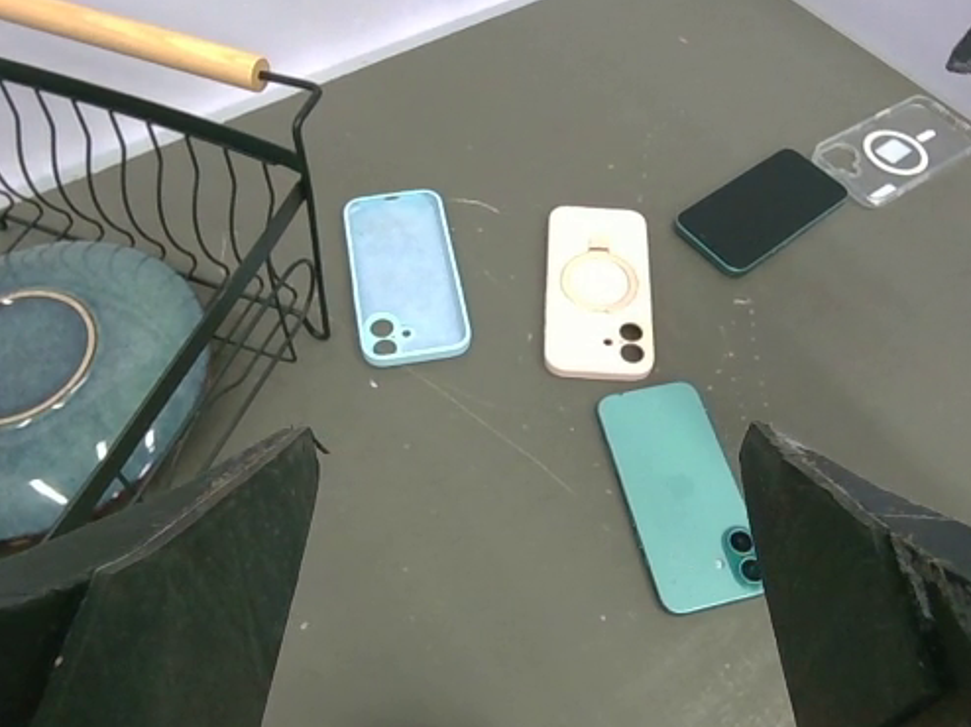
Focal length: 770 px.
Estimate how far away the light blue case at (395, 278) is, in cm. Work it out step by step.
True size ≈ 7.6 cm
Opposite edges: (353, 285), (456, 270)
Apparent size = √((456 − 353)² + (285 − 270)²) = 104 px
Distance = focal length × true size / apparent size = 770 × 7.6 / 104 = 56.3 cm
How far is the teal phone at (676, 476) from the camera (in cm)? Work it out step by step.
True size ≈ 14.5 cm
Opposite edges: (647, 387), (718, 604)
Apparent size = √((718 − 647)² + (604 − 387)²) = 228 px
Distance = focal length × true size / apparent size = 770 × 14.5 / 228 = 49.0 cm
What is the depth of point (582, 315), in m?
0.546
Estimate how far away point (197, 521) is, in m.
0.098
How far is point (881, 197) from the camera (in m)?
0.637
